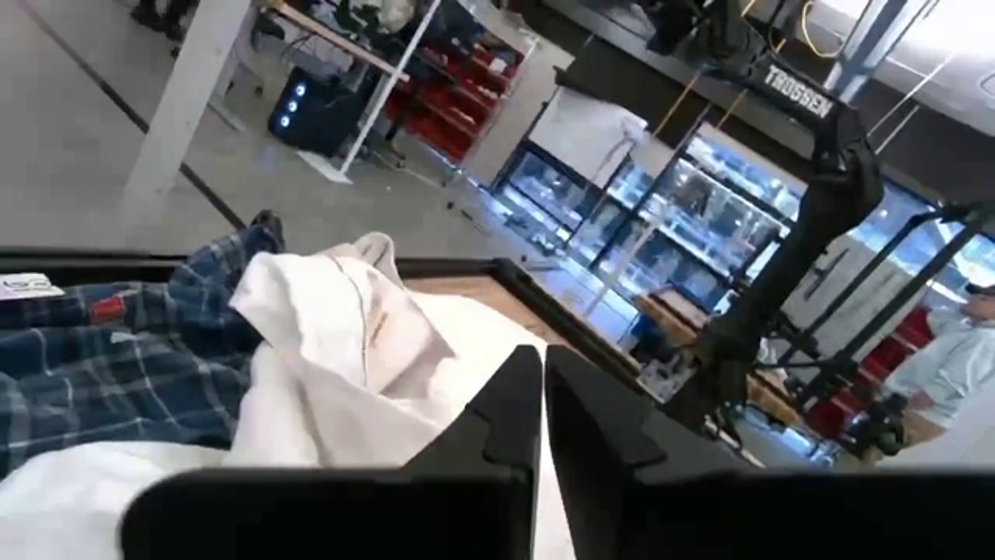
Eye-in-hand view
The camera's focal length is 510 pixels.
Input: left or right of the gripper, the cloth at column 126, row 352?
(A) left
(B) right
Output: A
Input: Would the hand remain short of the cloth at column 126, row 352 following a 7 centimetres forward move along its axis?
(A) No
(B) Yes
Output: B
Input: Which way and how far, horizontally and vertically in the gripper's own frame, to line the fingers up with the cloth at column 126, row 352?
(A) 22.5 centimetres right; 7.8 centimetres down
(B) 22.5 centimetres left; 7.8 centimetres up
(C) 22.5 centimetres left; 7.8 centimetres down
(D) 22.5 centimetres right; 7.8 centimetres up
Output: C
